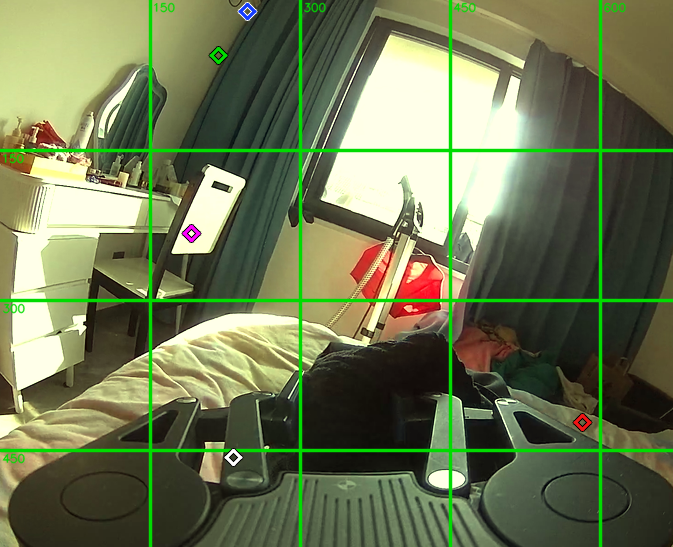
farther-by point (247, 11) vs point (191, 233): 0.46 m
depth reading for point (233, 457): 0.07 m
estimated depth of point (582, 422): 0.68 m
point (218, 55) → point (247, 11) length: 0.39 m
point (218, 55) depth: 1.78 m
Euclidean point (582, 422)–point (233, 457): 0.98 m
